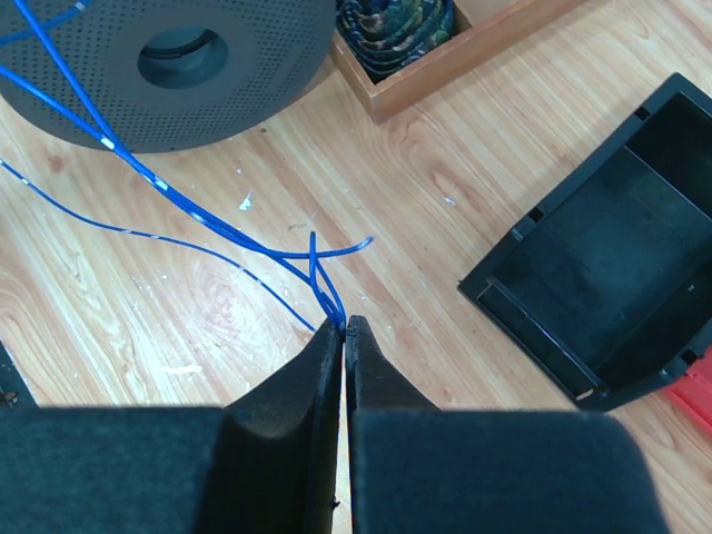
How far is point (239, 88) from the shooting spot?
34.0cm

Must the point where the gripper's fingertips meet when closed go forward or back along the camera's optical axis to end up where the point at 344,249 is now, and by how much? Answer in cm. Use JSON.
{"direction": "forward", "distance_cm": 21.5}

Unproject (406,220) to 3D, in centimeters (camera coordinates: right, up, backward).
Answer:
(3.9, 3.5, -36.6)

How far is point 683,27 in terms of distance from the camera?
362 mm

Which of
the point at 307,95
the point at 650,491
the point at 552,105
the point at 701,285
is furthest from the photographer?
the point at 307,95

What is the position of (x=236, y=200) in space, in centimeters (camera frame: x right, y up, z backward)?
(-9.5, 5.3, -38.5)

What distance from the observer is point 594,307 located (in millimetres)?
337

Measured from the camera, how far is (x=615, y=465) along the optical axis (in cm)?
3.1

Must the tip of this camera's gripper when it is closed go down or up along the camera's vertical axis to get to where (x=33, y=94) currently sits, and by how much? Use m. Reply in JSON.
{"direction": "up", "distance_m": 0.115}

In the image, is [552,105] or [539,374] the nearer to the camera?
[539,374]

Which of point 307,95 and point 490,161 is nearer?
point 490,161

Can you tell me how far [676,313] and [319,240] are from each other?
0.820ft

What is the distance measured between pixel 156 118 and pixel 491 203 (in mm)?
249

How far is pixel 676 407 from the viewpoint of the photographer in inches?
12.71

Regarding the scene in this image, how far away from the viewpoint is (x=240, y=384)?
362 millimetres

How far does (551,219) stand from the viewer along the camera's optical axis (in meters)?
0.350

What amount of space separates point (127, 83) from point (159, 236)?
0.426 feet

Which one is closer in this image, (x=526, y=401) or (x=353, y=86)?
(x=526, y=401)

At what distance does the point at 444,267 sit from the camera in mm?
357

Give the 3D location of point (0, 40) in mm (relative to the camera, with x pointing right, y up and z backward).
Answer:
(-173, 110, -234)

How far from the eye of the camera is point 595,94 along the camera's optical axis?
0.362 m

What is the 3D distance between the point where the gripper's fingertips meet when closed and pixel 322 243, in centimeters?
22.6

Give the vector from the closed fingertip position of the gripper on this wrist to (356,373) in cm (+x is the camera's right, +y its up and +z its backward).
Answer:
(0.3, -0.3, 5.3)

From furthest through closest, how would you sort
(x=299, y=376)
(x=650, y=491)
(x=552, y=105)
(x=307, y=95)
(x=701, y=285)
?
(x=307, y=95)
(x=552, y=105)
(x=701, y=285)
(x=299, y=376)
(x=650, y=491)

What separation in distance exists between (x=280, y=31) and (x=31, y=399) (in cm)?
33.9

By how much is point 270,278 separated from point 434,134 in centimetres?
17.0

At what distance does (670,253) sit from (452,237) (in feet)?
0.510
